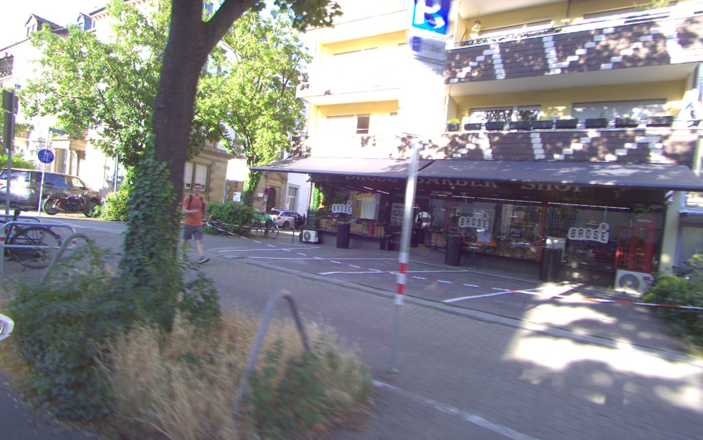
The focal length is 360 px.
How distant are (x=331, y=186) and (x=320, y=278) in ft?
33.5

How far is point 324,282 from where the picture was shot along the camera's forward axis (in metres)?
7.60

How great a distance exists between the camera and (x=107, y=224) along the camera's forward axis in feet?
52.8

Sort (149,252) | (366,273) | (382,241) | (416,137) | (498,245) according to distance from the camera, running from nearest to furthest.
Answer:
1. (416,137)
2. (149,252)
3. (366,273)
4. (498,245)
5. (382,241)

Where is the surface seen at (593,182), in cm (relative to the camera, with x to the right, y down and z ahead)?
(540, -103, 812)

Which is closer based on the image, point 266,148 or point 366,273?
point 366,273

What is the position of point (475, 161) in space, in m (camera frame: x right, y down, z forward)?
(3.87, -2.07, 11.44)

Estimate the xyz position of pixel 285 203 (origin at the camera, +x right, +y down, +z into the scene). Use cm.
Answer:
(-617, -234, 3298)

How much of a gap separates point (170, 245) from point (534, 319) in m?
5.80

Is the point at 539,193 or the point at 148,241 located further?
the point at 539,193

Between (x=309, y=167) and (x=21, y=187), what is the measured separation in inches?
578

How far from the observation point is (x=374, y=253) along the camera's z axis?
13839 mm

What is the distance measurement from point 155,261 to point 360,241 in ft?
39.9

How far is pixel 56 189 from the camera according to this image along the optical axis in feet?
60.6

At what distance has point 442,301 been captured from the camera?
6904 millimetres

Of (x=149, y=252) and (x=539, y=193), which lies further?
(x=539, y=193)

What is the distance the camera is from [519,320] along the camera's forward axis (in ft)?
20.2

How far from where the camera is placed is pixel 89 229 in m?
12.7

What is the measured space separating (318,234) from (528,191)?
8.87 m

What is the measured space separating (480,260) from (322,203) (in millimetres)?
7653

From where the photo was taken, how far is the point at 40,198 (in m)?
17.7

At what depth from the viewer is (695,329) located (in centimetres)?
590

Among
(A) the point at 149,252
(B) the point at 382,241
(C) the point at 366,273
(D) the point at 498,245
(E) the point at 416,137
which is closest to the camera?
(E) the point at 416,137
